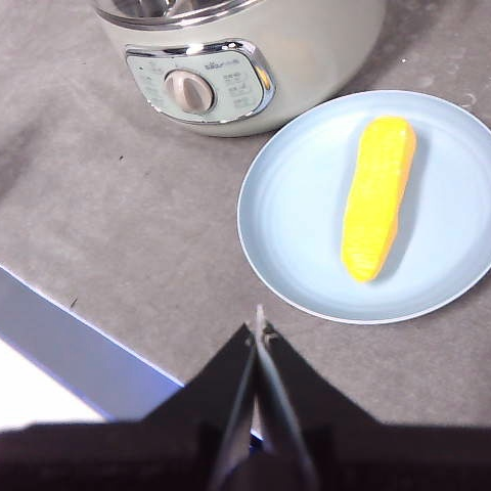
[request] If the camera's axes are x right, y down, z forward, what are the coordinates of the corn relative to the camera, in cm?
[reply] (9.5, -7.1, 33.9)
[request] Relative to the camera, what is the 3D location of the knob? Give three values in cm along the axes x right, y down, z forward.
[reply] (-5.4, -12.0, 35.3)
